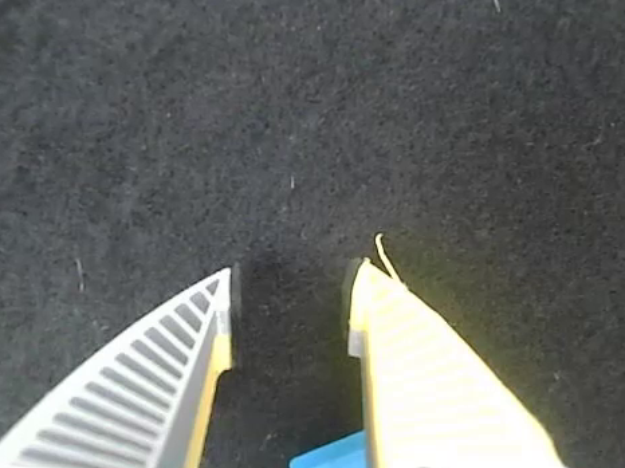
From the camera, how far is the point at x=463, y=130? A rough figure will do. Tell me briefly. 13 cm or so.
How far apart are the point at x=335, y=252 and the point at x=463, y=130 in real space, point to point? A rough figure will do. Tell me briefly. Best guess: 4 cm.
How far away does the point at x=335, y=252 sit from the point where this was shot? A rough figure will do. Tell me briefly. Roughly 13 cm.
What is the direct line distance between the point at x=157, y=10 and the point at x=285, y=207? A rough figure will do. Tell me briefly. 5 cm
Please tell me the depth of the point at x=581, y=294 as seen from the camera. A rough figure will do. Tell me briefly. I'd estimate 14 cm.
